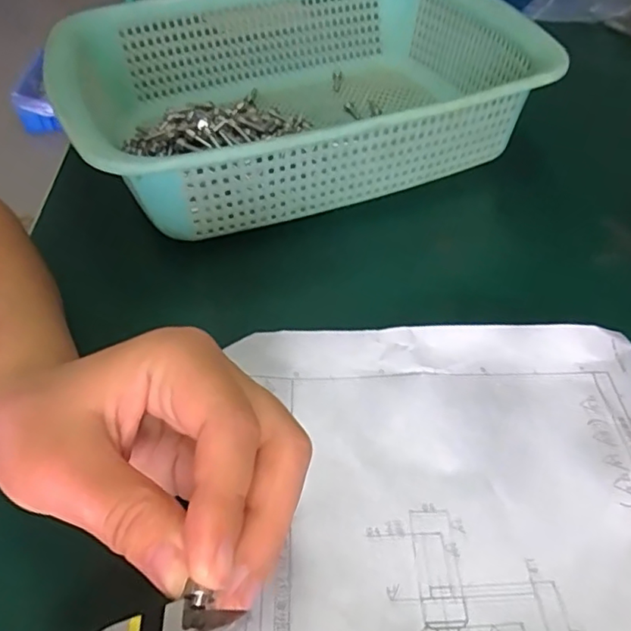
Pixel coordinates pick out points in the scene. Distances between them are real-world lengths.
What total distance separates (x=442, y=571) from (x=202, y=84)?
1.271 feet

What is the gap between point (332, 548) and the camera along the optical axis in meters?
0.23

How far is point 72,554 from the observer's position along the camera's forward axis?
238 mm

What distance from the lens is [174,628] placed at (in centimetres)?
14.7

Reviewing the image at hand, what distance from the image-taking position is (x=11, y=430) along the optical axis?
0.18m

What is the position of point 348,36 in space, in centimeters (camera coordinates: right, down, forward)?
(2.8, -23.1, 46.6)

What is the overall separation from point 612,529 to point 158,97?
16.10 inches

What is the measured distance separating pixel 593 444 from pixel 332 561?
12.8cm

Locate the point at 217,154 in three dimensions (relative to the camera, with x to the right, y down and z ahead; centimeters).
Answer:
(-4.7, -7.8, 27.9)

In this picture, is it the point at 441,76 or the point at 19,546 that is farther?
the point at 441,76

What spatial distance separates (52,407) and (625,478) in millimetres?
224

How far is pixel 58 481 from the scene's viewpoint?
0.17 metres

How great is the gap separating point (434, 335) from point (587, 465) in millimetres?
91

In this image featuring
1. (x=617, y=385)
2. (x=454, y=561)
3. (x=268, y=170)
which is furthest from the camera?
(x=268, y=170)

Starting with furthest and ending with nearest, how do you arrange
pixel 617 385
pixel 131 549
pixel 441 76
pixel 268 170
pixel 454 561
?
1. pixel 441 76
2. pixel 268 170
3. pixel 617 385
4. pixel 454 561
5. pixel 131 549

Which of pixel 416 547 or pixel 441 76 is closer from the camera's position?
pixel 416 547

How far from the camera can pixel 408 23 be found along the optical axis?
458 mm

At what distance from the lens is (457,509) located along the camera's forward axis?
0.24 meters

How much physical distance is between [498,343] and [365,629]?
148 mm

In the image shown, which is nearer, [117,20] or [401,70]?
[117,20]

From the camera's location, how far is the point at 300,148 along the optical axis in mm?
303

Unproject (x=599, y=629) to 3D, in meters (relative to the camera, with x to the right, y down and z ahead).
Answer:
(0.101, 0.111, 0.201)

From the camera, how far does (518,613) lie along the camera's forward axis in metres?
0.21
